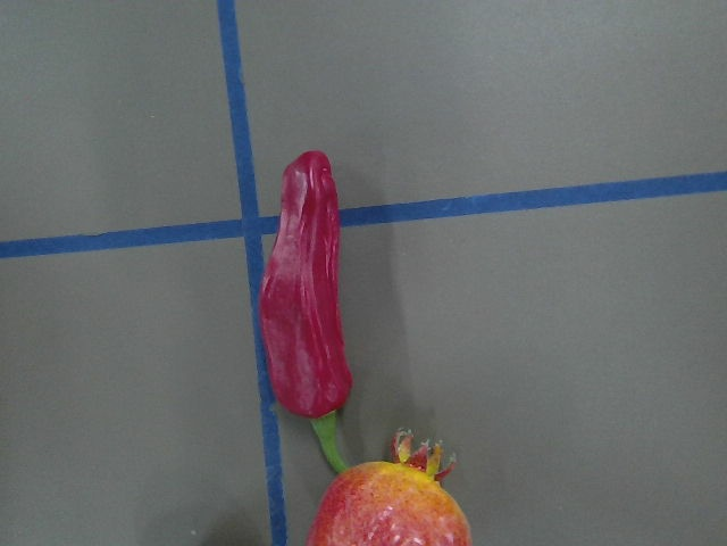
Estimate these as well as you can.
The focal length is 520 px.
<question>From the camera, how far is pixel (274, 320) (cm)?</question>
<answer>roughly 26.7 centimeters</answer>
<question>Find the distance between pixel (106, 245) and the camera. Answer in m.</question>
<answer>roughly 0.308 meters</answer>
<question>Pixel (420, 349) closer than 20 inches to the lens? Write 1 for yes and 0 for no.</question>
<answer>1</answer>
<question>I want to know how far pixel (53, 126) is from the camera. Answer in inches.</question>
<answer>roughly 12.1 inches</answer>
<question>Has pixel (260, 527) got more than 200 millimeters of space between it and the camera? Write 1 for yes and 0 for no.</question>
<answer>1</answer>
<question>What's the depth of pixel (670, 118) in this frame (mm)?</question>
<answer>roughly 270 millimeters</answer>
